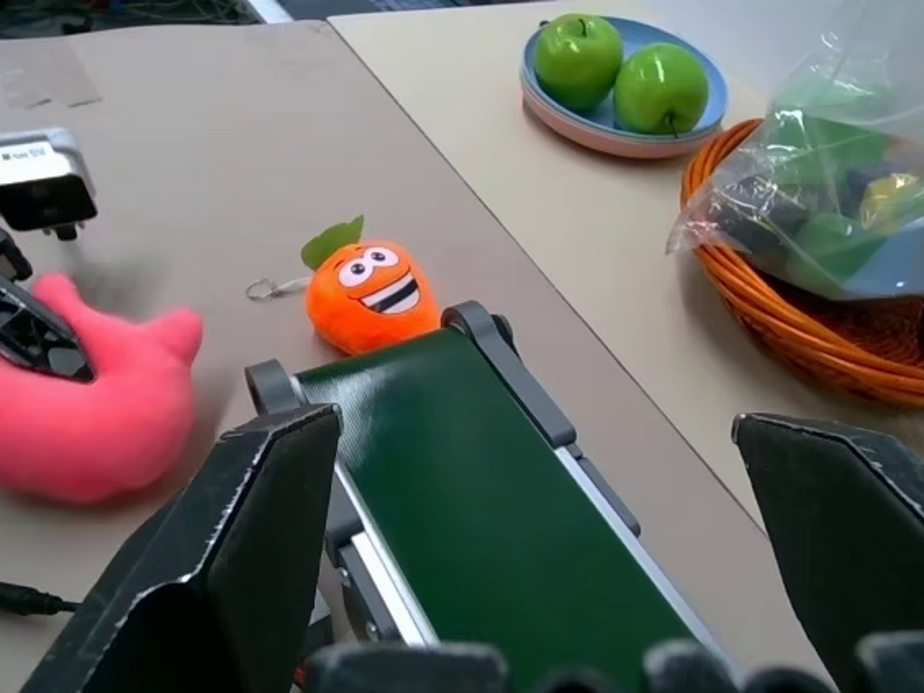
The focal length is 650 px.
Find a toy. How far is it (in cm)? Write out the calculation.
Location: (369, 298)
Endpoints: (306, 305), (416, 266)
Apparent size = sqrt((416 - 306)^2 + (305 - 266)^2) = 117 px
Actual size ≈ 6.4 cm
Distance = focal length * actual size / apparent size = 650 * 6.4 / 117 = 35.6 cm
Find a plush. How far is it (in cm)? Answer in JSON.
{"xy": [64, 441], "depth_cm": 26.0}
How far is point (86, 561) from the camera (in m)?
0.27
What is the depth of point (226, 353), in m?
0.35
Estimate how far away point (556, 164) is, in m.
0.53
